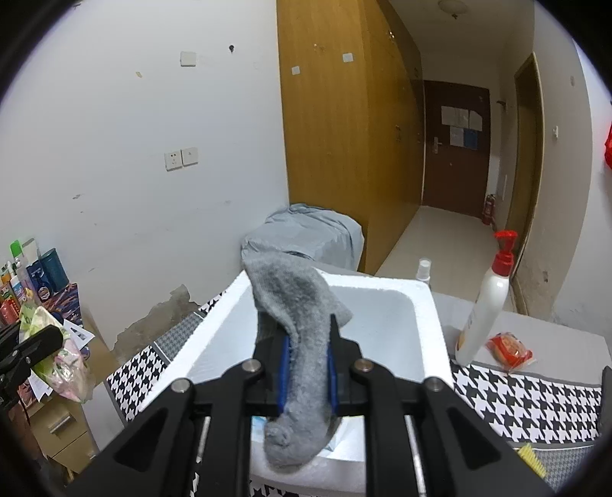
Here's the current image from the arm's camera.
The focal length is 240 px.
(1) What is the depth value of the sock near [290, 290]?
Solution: 4 inches.
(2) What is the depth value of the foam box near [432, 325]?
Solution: 6 inches.
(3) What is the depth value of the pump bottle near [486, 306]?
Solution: 9 inches.
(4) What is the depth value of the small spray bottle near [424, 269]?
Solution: 11 inches.
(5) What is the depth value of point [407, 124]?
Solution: 74 inches.
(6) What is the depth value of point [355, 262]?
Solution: 55 inches.
